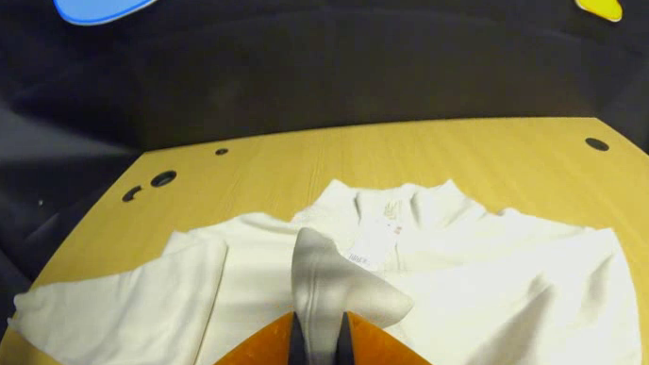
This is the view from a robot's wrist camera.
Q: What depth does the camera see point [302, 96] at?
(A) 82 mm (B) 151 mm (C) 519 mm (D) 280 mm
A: C
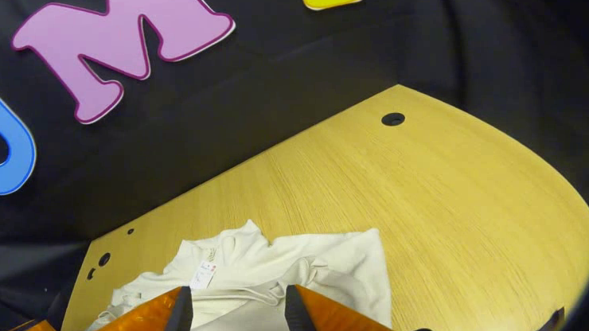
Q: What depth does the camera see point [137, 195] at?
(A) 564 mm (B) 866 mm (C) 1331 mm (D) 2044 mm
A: A
